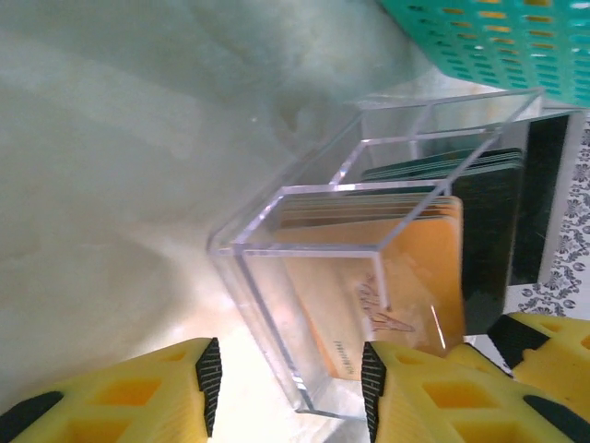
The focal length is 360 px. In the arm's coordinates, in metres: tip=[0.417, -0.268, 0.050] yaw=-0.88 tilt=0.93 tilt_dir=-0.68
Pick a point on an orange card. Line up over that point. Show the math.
Orange card: at (416, 269)
Going straight down, the gripper lands at: (206, 314)
Gap right in the image ≈ 0.043 m
Gap up in the image ≈ 0.014 m
Image right, in the arm's axes = (cos(yaw), sin(yaw)) = (cos(-0.88), sin(-0.88)) = (0.637, -0.771)
Image up, in the arm's axes = (-sin(yaw), cos(yaw)) = (0.771, 0.637)
Move = gap right × image right + gap up × image up = 0.043 × (0.637, -0.771) + 0.014 × (0.771, 0.637) = (0.038, -0.024) m
New position = tip + move = (0.417, -0.268) + (0.038, -0.024) = (0.455, -0.292) m
Length of the move = √(0.038² + (-0.024)²) = 0.045 m
Lined up already (within 0.02 m)? 0.045 ≥ 0.02, so no
